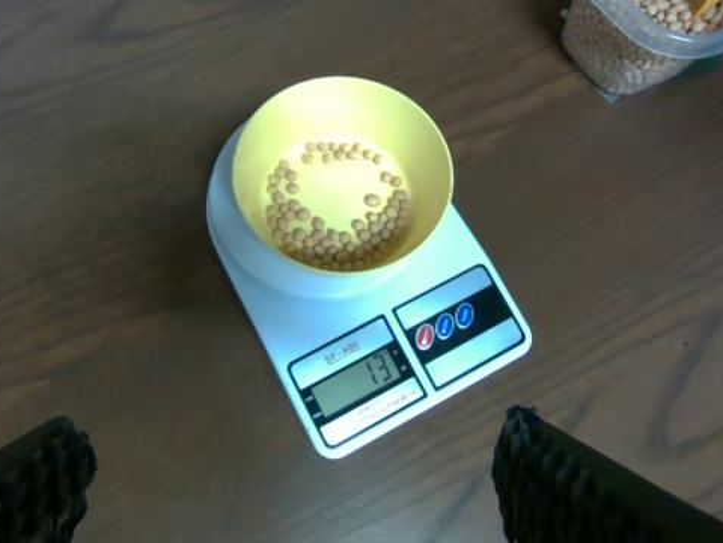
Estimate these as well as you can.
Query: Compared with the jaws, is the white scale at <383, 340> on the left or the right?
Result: Right, judging by the image.
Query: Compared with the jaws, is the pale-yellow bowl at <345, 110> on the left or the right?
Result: Right, judging by the image.
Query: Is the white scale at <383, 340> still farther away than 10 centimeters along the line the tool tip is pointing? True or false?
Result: True.
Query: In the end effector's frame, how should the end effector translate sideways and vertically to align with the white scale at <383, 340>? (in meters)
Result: It's 0.05 meters right and 0.10 meters down.
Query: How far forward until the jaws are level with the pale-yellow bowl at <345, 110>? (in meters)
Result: It's 0.24 meters.
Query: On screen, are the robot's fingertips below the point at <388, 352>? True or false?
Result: True.
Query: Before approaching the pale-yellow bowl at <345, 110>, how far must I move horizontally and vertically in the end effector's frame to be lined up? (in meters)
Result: Shift 0.03 meters right and 0.03 meters up.
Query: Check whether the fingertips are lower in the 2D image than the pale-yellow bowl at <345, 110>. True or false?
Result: True.
